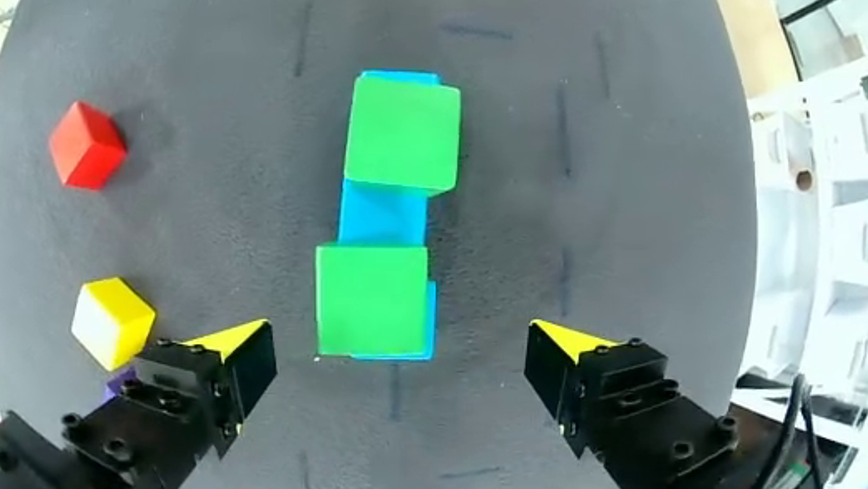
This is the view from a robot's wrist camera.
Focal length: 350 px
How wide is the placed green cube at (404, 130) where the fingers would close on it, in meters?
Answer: approx. 0.029 m
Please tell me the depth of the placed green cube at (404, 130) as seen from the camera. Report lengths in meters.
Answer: approx. 0.094 m
